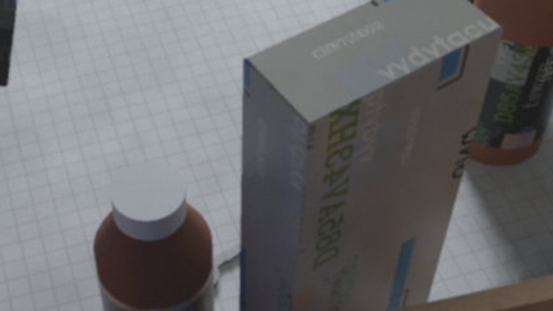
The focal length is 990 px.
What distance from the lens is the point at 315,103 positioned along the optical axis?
31.3 cm

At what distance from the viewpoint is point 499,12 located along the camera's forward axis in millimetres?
489

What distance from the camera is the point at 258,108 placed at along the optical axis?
0.333 meters

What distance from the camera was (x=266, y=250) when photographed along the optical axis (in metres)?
0.384

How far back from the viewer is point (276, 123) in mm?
326

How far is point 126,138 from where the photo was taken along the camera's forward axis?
56.7 cm
